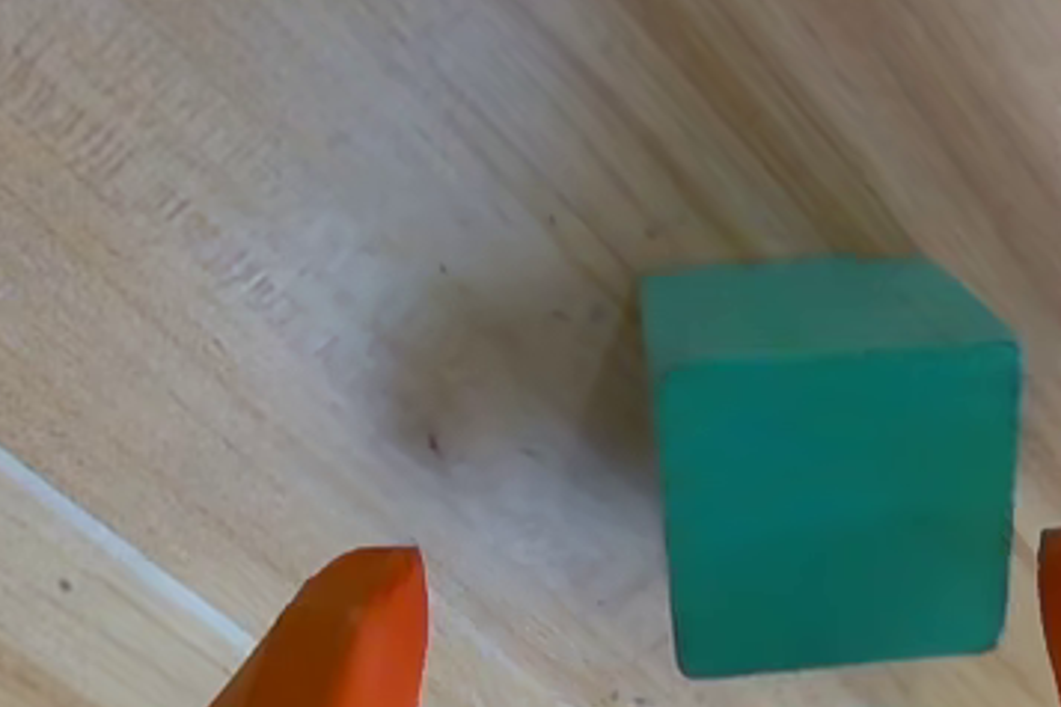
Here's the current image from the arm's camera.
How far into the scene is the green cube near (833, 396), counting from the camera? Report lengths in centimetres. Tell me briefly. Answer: Approximately 12.8 cm.
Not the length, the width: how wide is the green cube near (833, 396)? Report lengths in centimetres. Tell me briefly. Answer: Around 4.0 cm across.
